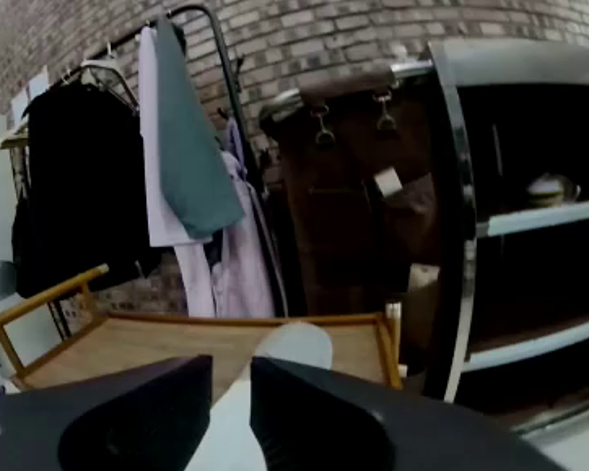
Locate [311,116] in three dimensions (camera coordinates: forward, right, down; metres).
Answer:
(0.405, 0.035, -0.204)

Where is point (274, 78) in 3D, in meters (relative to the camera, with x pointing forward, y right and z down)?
(0.769, -0.049, -0.542)

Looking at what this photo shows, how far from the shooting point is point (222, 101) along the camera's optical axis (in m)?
0.796

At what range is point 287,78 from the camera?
0.768 m

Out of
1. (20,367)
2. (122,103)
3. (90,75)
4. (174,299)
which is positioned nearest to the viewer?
(20,367)

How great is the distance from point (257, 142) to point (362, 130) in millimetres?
509

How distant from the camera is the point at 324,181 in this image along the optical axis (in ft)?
1.453

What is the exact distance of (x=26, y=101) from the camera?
31.20 inches

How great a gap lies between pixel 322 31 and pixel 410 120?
605mm

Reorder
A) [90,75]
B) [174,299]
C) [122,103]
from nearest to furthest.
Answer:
[90,75] < [122,103] < [174,299]

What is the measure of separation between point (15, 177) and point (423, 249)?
1912 millimetres

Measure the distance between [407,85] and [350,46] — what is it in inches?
20.56

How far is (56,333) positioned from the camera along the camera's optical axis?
0.931 metres

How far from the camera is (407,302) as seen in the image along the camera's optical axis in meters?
0.451

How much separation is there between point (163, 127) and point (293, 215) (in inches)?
11.85

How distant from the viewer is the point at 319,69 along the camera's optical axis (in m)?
0.754

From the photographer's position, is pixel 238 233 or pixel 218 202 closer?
pixel 218 202

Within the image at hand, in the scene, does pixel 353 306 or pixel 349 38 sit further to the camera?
pixel 349 38

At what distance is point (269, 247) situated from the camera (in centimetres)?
57.9

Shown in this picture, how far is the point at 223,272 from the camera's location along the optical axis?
56.4cm

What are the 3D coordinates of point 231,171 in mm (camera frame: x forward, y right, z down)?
(519, -134, -143)

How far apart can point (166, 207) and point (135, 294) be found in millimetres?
881

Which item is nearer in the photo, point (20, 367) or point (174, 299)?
point (20, 367)
